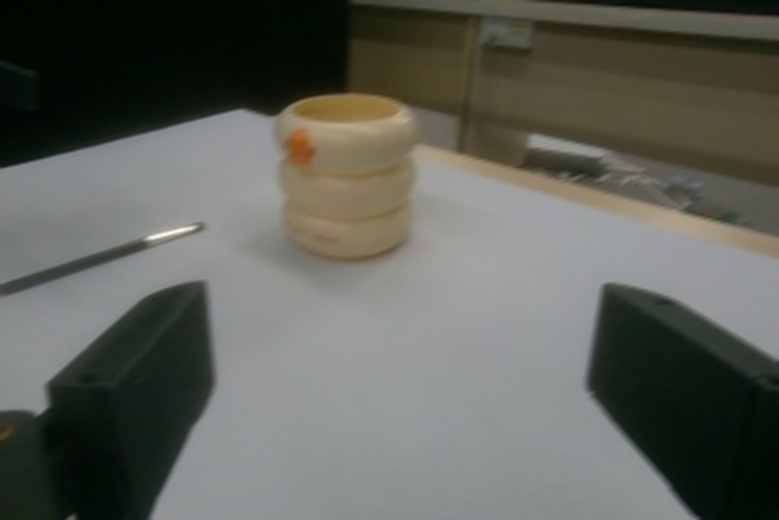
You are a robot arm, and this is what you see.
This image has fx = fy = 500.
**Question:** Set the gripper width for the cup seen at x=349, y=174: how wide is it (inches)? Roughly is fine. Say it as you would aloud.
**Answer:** Four inches.

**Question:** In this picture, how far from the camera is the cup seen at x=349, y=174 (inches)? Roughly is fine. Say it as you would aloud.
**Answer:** Thirteen inches.

